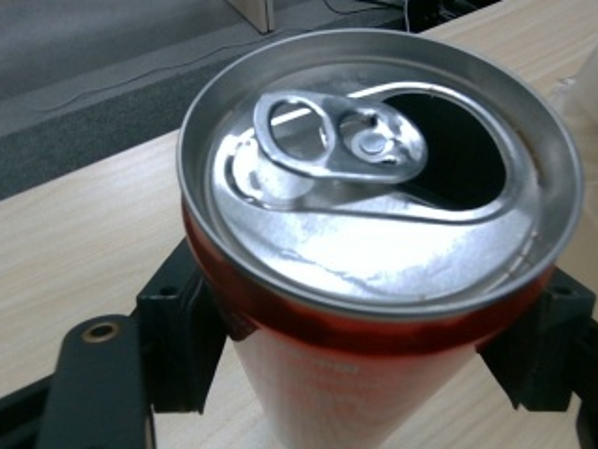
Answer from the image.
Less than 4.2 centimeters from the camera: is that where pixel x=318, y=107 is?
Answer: no
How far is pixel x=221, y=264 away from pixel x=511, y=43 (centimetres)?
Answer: That's roughly 45.1 centimeters.
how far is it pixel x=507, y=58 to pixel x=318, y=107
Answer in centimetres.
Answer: It's about 39.7 centimeters.
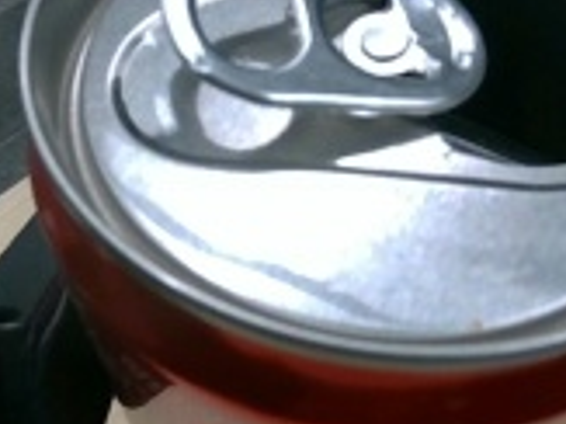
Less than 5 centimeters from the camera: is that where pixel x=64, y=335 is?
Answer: no
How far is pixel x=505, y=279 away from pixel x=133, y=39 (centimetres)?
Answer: That's roughly 4.2 centimeters.
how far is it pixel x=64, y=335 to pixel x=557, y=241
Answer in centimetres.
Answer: It's about 4.9 centimeters.
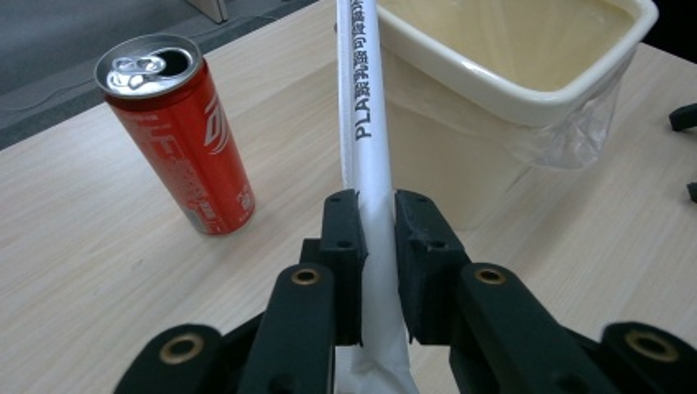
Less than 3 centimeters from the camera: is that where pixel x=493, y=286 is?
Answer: no
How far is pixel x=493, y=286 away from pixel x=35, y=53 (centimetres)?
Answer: That's roughly 205.6 centimeters.
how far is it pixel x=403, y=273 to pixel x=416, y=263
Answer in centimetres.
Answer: It's about 1.1 centimeters.
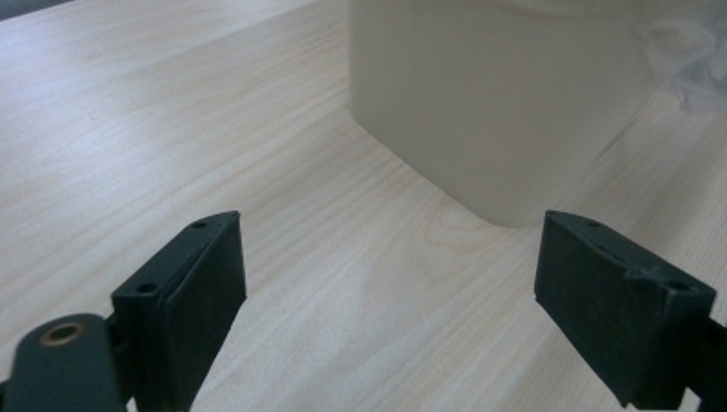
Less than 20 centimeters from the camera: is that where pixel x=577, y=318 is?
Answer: yes
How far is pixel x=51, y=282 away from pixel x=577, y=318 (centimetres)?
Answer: That's roughly 20.4 centimeters.
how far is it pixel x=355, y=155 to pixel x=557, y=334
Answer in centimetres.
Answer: It's about 13.7 centimeters.
